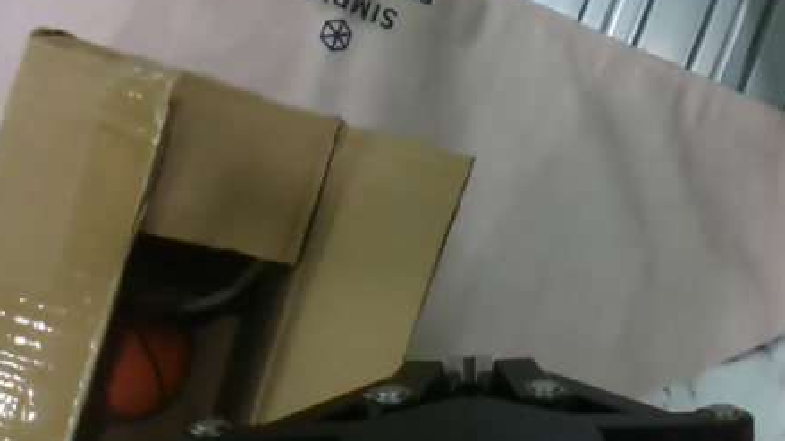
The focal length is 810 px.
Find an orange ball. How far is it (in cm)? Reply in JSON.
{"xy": [149, 343], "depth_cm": 36.3}
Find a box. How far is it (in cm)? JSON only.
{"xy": [149, 161], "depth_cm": 26.0}
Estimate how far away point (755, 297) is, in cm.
51.8
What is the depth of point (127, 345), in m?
0.358
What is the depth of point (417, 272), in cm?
28.2
